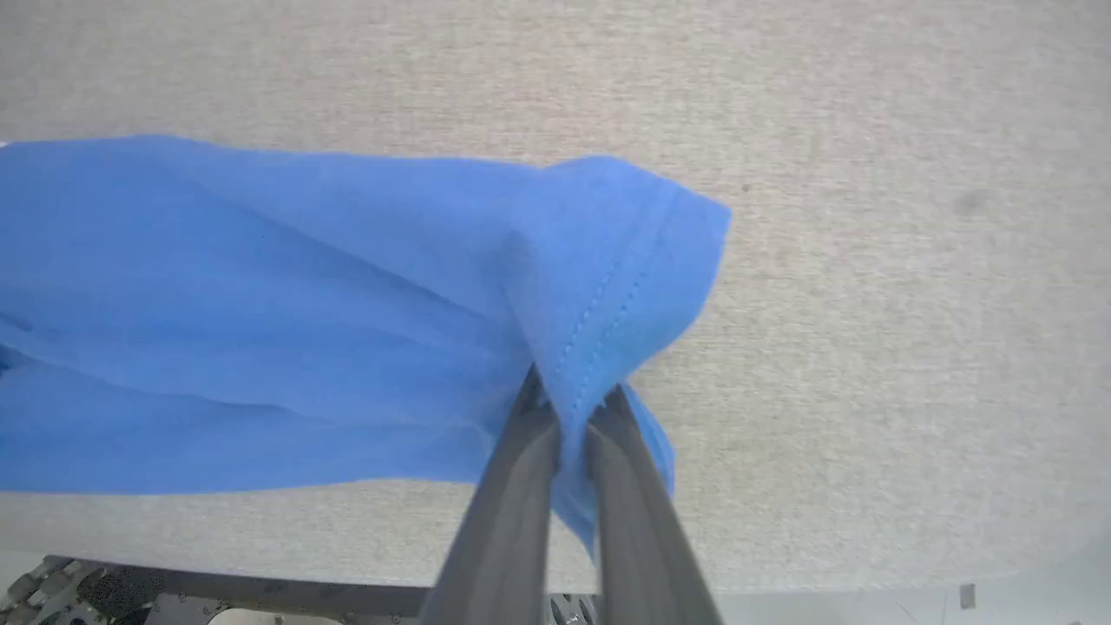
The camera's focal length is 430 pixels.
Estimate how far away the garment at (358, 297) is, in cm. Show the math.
Actual span ≈ 12.2 cm
Endpoints: (350, 479), (365, 156)
Apparent span = √((365 − 350)² + (479 − 156)²) = 323 px
Distance from the camera = focal length × actual span ÷ apparent span = 430 × 12.2 ÷ 323 = 16.2 cm
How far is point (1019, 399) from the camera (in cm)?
15.4
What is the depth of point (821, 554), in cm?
16.2
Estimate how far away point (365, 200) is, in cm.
14.3
